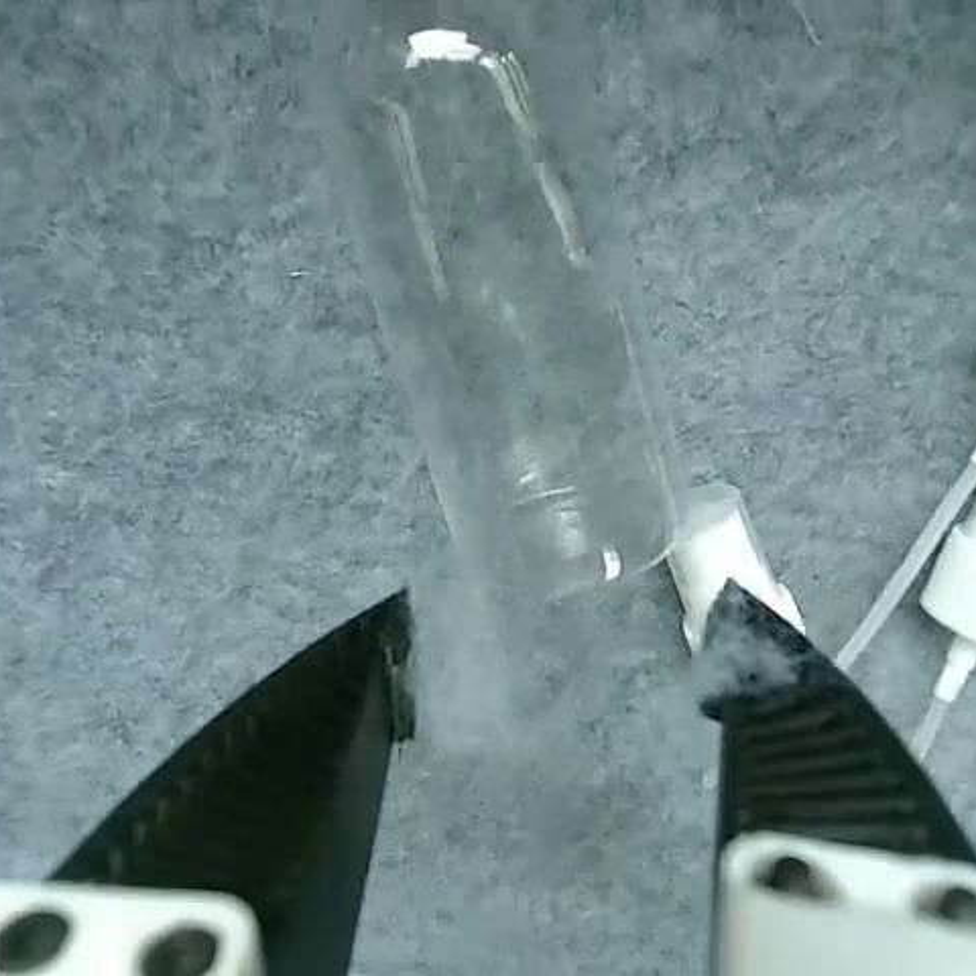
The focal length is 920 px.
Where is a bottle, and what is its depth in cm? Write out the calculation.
Location: (456, 102)
Opposite edges: (377, 312), (623, 264)
Apparent span = sqrt((623 - 377)^2 + (312 - 264)^2) = 251 px
Physical span ≈ 4.6 cm
Depth = focal length * physical span / apparent span = 920 * 4.6 / 251 = 16.9 cm
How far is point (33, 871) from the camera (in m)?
0.229
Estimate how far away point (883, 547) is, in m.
0.186
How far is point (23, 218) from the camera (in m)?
0.172
